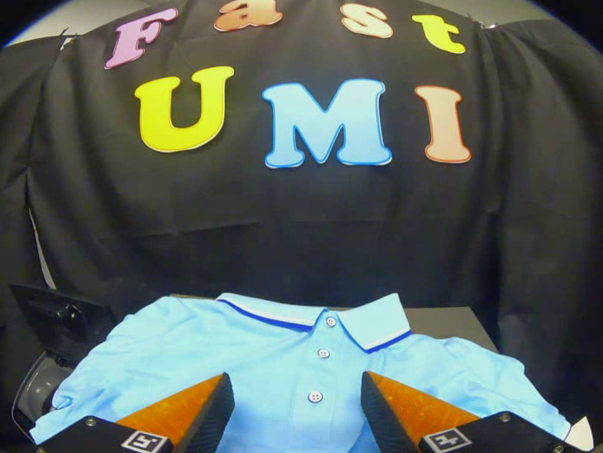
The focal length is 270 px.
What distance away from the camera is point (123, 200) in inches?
28.58

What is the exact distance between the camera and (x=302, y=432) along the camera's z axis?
0.112 m

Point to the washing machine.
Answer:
[30,395]

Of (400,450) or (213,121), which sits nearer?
(400,450)

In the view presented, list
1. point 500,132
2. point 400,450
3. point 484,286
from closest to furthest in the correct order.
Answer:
point 400,450
point 500,132
point 484,286

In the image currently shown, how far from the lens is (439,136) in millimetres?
672

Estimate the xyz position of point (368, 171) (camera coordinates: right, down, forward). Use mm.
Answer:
(182, -176, 719)

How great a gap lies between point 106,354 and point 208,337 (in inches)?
3.93

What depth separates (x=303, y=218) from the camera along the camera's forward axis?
778mm

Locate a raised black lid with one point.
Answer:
[60,316]

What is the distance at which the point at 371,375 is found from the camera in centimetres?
12.7

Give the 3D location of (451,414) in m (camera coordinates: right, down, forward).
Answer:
(0.063, 0.085, 0.072)

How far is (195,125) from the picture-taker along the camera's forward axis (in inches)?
28.07

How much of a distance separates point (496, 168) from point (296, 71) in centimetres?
67.0

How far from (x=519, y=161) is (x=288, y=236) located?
75.3 cm

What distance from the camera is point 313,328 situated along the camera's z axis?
0.664 ft

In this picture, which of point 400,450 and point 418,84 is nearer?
point 400,450

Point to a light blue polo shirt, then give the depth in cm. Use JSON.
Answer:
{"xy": [296, 370], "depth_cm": 16.4}

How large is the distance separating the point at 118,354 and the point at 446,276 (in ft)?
2.893

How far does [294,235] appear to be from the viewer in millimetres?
794
